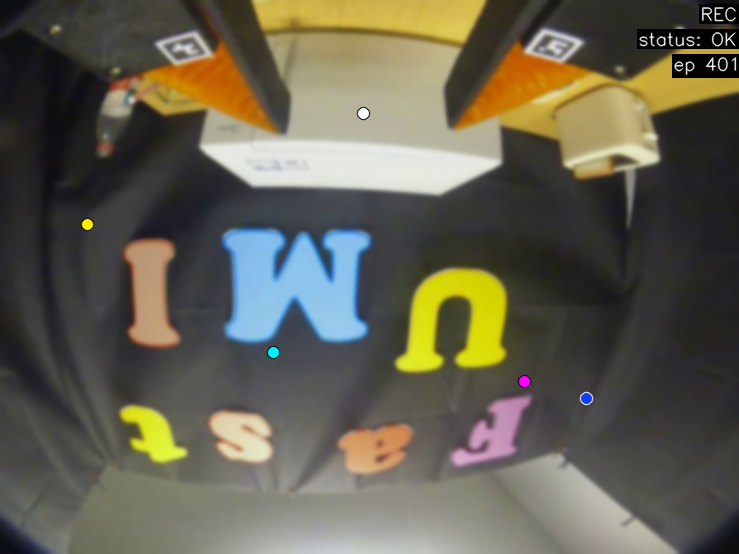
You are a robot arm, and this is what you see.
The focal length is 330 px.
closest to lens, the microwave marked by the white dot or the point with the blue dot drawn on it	microwave marked by the white dot
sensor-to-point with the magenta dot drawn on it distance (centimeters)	91
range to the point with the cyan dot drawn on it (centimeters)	77
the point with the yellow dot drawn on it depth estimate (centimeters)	60
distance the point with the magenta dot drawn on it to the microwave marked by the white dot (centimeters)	96
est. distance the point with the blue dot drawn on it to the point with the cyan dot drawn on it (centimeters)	111
